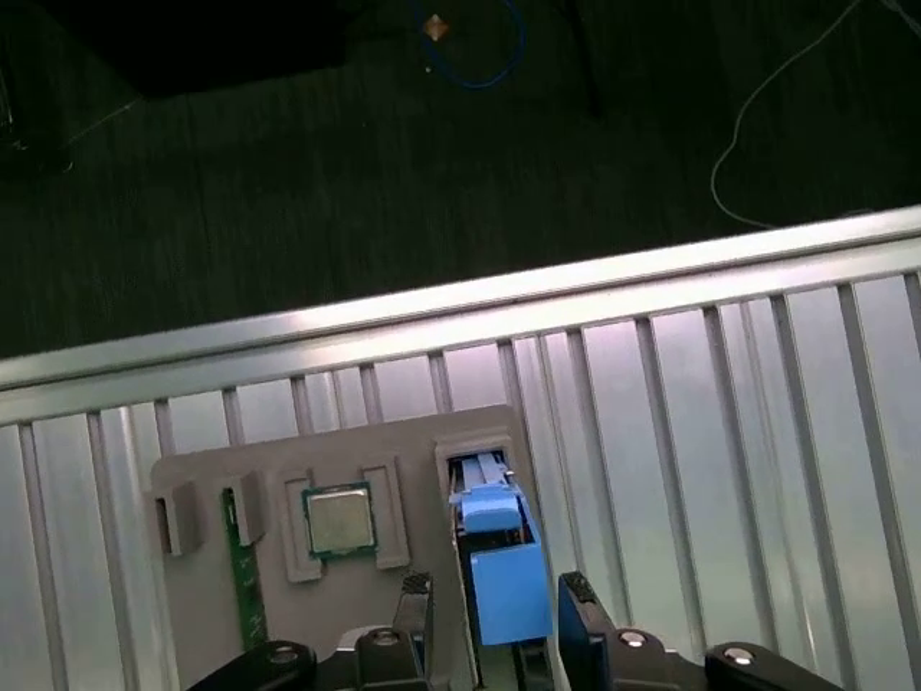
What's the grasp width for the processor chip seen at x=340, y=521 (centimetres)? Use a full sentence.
A grasp on the processor chip seen at x=340, y=521 requires a jaw opening of about 3.3 centimetres.
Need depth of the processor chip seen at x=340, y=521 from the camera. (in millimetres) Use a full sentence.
The processor chip seen at x=340, y=521 has a depth from the camera of 298 millimetres.
